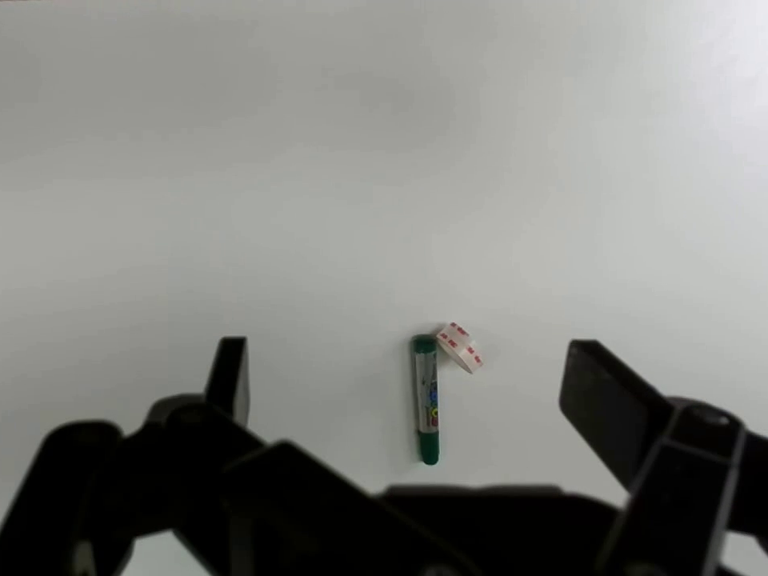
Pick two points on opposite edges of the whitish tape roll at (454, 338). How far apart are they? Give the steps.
Actual size ≈ 4.3 cm
Edges: (443, 328), (481, 366)
Size in pixels = √((481 - 443)² + (366 - 328)²) = 54 px
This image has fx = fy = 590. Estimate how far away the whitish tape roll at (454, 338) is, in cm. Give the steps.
Depth = focal length · actual size / size in pixels = 590 · 4.3 / 54 = 47.0 cm
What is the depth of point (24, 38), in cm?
41.3
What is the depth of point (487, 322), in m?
0.525
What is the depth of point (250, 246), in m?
0.471
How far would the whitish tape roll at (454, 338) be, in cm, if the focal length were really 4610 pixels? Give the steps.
Depth = focal length · actual size / size in pixels = 4610 · 4.3 / 54 = 367.1 cm
